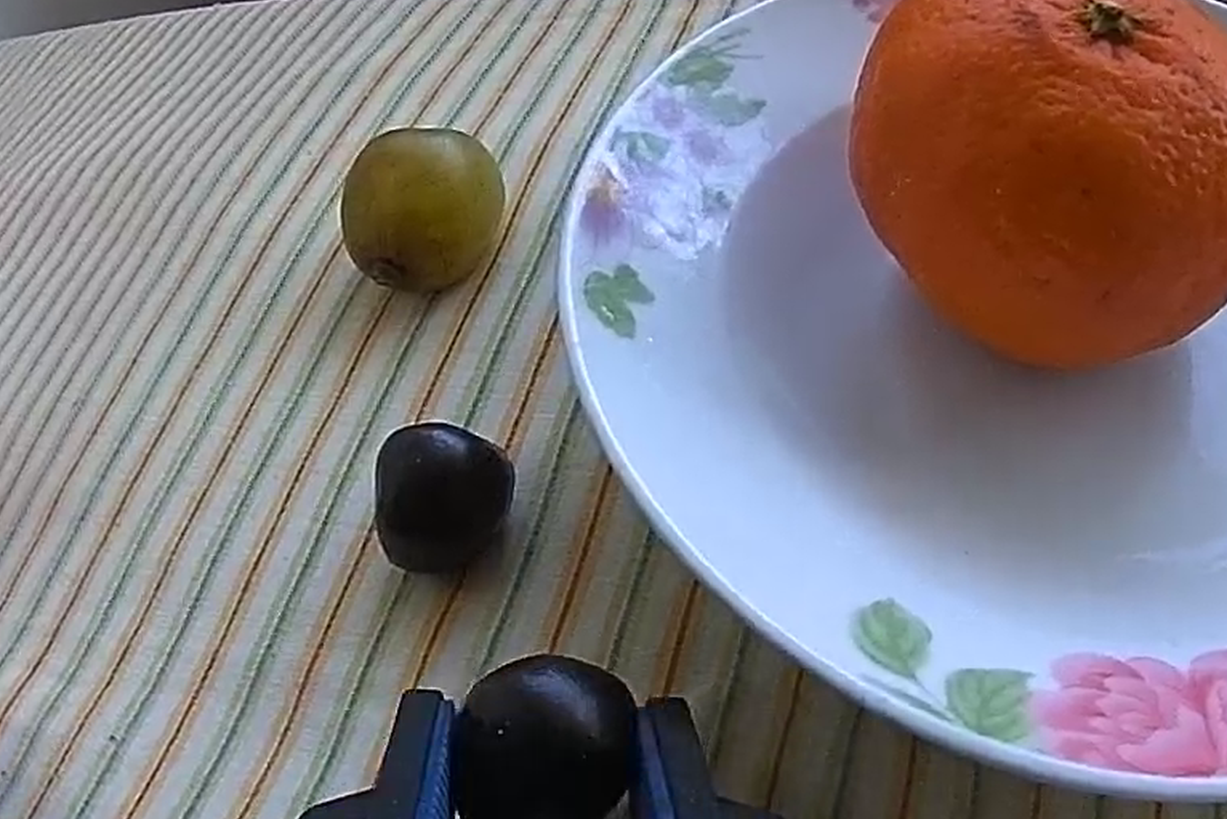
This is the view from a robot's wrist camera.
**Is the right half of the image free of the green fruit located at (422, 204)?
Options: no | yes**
yes

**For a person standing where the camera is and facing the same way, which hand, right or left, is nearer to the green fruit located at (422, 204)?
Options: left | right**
left

